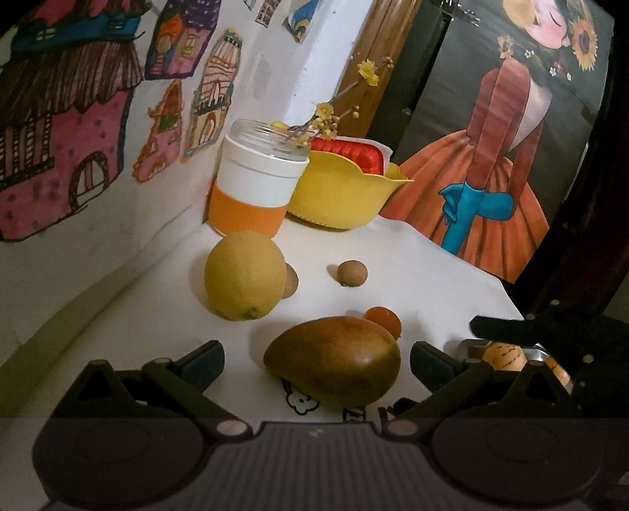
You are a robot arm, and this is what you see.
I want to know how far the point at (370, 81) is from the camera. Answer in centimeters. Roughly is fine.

28 centimetres

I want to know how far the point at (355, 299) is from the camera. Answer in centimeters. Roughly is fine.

27 centimetres

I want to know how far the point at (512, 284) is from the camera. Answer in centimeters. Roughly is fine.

86 centimetres

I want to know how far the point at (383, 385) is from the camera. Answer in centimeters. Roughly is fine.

14 centimetres

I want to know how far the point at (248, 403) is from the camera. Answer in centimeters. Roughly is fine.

14 centimetres

